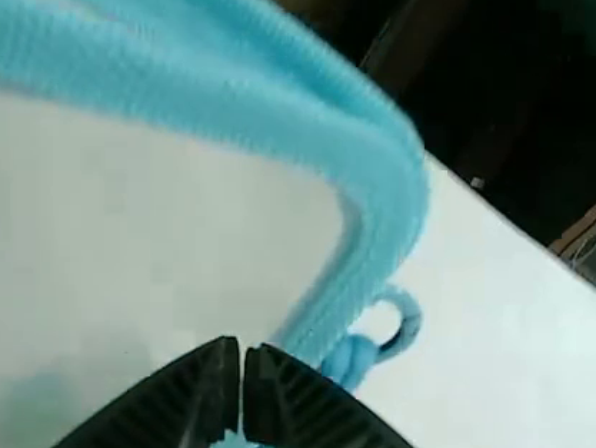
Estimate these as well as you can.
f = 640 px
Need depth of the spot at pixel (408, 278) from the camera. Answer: About 39.4 centimetres.
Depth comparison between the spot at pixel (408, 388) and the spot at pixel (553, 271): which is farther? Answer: The spot at pixel (553, 271).
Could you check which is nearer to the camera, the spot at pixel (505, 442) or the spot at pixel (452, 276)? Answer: The spot at pixel (505, 442).
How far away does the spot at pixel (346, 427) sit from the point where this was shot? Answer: About 10.5 centimetres.
